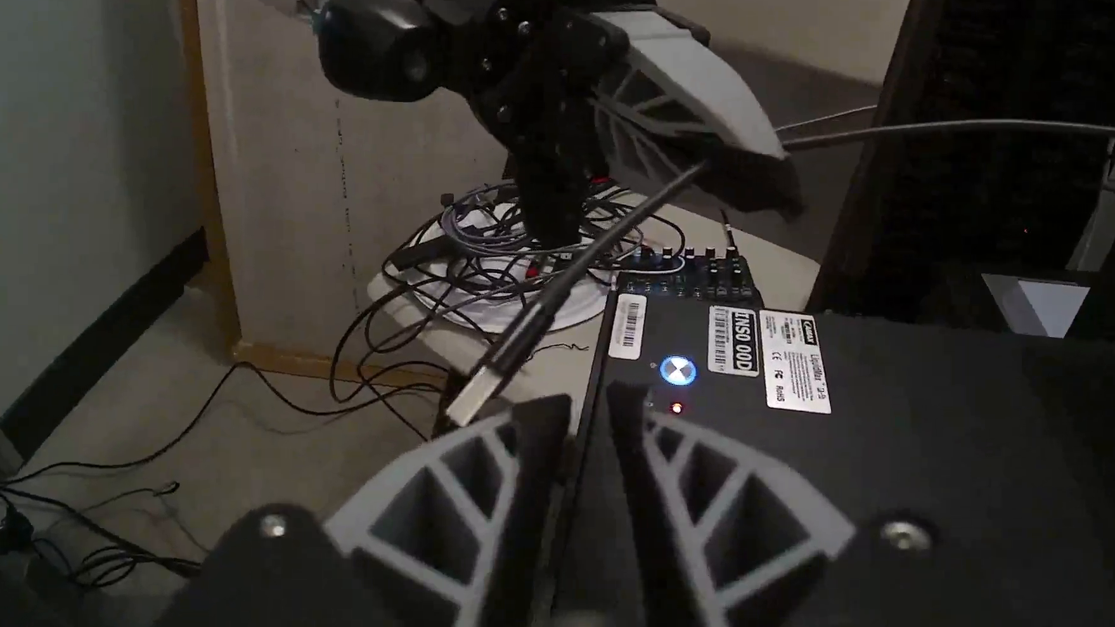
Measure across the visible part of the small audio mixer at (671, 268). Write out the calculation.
True span ≈ 14.5 cm
Edges: (625, 263), (752, 277)
Apparent span = sqrt((752 - 625)^2 + (277 - 263)^2) = 128 px
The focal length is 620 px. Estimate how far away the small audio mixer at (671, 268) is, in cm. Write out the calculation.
Distance = focal length * true span / apparent span = 620 * 14.5 / 128 = 70.2 cm
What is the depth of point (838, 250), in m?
0.658
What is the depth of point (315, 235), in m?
1.112
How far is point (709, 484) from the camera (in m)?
0.094
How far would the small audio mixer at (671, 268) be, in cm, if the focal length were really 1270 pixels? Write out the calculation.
Distance = focal length * true span / apparent span = 1270 * 14.5 / 128 = 143.9 cm
